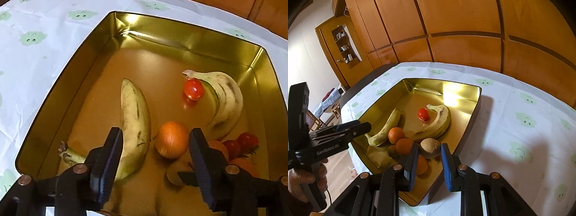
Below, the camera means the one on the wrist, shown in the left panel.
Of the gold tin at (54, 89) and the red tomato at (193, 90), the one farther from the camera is the red tomato.
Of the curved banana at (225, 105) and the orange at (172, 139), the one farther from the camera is the curved banana.
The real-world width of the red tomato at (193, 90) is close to 2.6 cm.
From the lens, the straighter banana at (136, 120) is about 19.4 cm away.
